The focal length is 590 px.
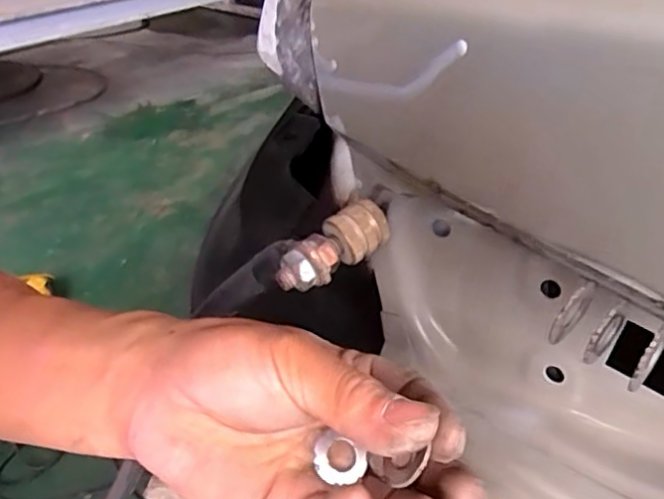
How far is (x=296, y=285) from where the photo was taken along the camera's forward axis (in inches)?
9.88

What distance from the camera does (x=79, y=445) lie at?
0.252 metres

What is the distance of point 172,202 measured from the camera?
2333 mm

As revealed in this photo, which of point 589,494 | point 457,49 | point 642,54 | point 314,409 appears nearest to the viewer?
point 642,54

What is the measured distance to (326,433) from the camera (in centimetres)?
24.3

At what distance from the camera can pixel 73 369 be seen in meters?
0.257

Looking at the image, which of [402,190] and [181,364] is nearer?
[181,364]

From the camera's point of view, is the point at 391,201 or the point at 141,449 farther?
the point at 391,201

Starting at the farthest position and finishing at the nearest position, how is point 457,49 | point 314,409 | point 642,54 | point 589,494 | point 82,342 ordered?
point 82,342
point 589,494
point 314,409
point 457,49
point 642,54

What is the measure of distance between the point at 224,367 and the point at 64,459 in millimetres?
1313

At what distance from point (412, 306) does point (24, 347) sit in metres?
0.183

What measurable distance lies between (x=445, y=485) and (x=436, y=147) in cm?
12.0

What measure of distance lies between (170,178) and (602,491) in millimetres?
2390

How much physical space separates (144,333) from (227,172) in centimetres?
219.7

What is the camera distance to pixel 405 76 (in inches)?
8.12

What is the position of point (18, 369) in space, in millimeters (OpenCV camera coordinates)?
(-143, 54, 268)

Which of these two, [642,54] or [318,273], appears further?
[318,273]

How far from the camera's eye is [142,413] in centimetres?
23.1

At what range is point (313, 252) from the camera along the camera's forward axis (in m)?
0.250

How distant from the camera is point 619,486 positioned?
23.2 centimetres

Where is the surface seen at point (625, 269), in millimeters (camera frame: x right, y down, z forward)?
(87, 6, 174)

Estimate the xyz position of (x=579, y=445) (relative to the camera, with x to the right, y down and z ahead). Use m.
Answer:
(0.105, 0.083, 0.249)

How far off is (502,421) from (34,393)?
21.0 cm
